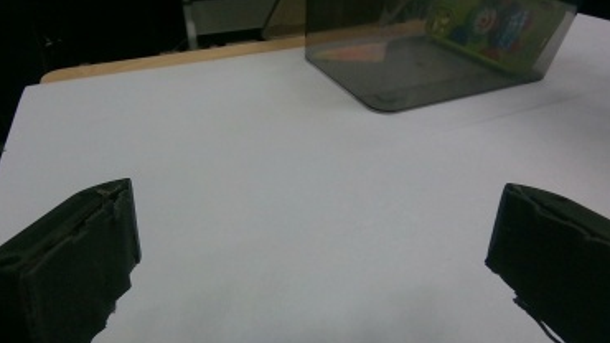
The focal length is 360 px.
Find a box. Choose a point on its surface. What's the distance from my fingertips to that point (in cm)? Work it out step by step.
Where the fingertips would meet: pixel (313, 202), depth ≈ 11.2 cm
Box: pixel (419, 45), depth ≈ 28.4 cm
Forward = object depth − fingertip depth = 28.4 − 11.2 = 17.2 cm
Right of the fingertips ≈ 10.2 cm
Down from the fingertips ≈ -11.5 cm
Distance = √(forward² + right² + down²) = √(17.2² + 10.2² + (-11.5)²) = 23.1 cm
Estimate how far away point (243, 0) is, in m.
1.599
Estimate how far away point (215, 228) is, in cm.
21.4
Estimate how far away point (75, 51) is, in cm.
157.8
